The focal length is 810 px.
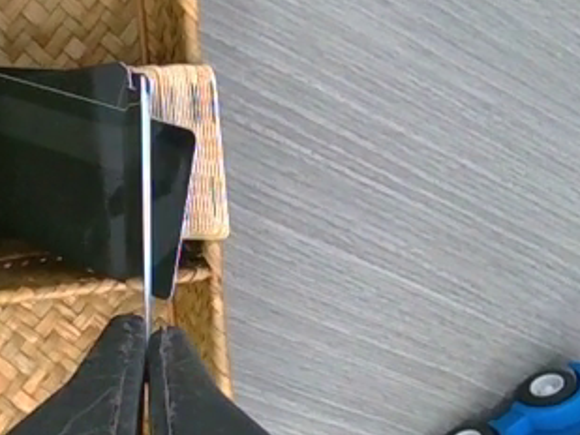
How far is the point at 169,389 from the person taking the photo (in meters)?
0.103

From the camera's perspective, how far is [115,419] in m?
0.092

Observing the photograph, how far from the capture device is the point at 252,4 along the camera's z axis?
328 millimetres

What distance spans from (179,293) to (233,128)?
79 mm

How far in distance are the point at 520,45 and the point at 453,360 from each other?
0.478ft

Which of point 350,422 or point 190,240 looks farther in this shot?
point 350,422

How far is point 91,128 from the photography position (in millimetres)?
240

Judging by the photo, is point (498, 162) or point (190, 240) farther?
point (498, 162)

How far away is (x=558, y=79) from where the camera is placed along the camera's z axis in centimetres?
39.5

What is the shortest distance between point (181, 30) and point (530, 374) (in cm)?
25.1

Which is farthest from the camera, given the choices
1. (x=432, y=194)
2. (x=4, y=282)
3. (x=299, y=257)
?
(x=432, y=194)

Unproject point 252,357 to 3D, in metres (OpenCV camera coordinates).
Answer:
(-0.017, 0.060, 0.347)

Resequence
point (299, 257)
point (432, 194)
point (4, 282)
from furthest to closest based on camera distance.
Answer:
1. point (432, 194)
2. point (299, 257)
3. point (4, 282)

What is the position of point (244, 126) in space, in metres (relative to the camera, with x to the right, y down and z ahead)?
(-0.020, -0.037, 0.333)

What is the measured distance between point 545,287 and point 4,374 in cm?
25.4

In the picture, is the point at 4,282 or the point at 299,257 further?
the point at 299,257

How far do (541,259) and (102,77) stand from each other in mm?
247

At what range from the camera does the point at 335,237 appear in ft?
1.170

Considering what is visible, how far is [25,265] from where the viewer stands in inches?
10.81

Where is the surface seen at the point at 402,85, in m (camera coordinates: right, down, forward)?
(0.046, -0.056, 0.362)

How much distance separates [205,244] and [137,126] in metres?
0.055

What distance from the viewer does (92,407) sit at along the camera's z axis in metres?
0.094

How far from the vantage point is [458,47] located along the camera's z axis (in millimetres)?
371
